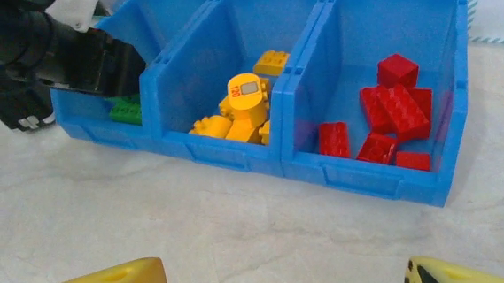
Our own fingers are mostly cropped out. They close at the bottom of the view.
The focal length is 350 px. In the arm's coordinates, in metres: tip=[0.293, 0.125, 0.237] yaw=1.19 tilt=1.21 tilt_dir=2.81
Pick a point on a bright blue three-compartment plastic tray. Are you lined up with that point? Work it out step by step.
Bright blue three-compartment plastic tray: pixel (354, 174)
Where the gripper would land if it went straight down: below the picture
Error right in the picture ≈ 0.043 m
Error up in the picture ≈ 0.161 m
Picture right, in the arm's axes = (cos(yaw), sin(yaw)) = (cos(1.19), sin(1.19)) = (0.372, 0.928)
Picture up, in the arm's axes = (-sin(yaw), cos(yaw)) = (-0.928, 0.372)
Move = error right * picture right + error up * picture up = 0.043 * (0.372, 0.928) + 0.161 * (-0.928, 0.372) = (-0.133, 0.100) m
Target = tip + move = (0.293, 0.125) + (-0.133, 0.100) = (0.160, 0.225) m
Length of the move = sqrt((-0.133)^2 + 0.100^2) = 0.166 m
Lined up (within 0.02 m)? 0.166 >= 0.02, so no
